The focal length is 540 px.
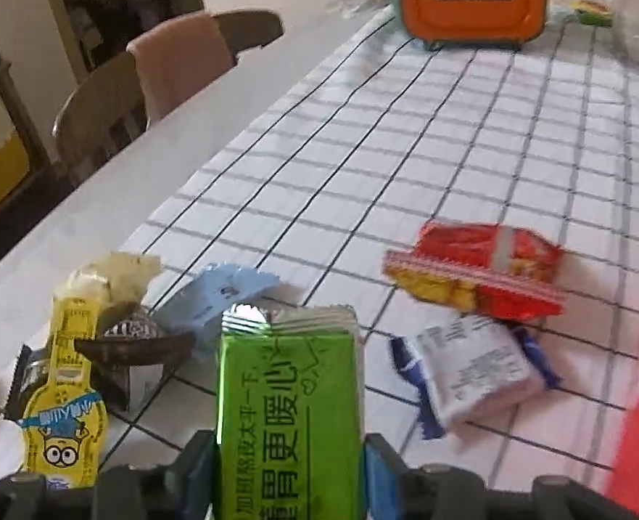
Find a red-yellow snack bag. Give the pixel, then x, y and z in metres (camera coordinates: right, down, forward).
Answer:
[477, 267], at (0.085, 0.003, 0.281)

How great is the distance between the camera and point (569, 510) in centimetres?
7.5

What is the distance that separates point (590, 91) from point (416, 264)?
0.391m

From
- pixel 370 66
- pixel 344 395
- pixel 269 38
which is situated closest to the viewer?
pixel 344 395

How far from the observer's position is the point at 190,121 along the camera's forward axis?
0.564 meters

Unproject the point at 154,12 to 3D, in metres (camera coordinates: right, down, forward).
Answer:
(-0.987, -1.543, 2.967)

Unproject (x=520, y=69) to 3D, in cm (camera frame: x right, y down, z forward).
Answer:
(23.5, -22.7, 57.6)

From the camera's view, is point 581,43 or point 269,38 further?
point 269,38

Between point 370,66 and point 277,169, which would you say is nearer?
point 277,169

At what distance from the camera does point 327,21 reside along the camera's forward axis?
78.0cm

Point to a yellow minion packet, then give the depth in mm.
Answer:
[64, 427], 256 mm

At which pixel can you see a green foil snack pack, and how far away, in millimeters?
(290, 441), 123 millimeters

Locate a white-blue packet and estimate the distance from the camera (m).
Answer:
[477, 380], 0.261 m

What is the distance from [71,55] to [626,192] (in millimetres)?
2222

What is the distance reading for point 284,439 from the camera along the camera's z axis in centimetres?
12.4

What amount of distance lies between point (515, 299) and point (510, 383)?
45 mm

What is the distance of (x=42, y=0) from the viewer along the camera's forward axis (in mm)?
1778

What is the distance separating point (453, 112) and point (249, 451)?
0.456 m

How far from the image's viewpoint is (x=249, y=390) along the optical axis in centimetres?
13.1

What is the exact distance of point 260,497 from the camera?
115mm

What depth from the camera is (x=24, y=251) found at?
16.89 inches
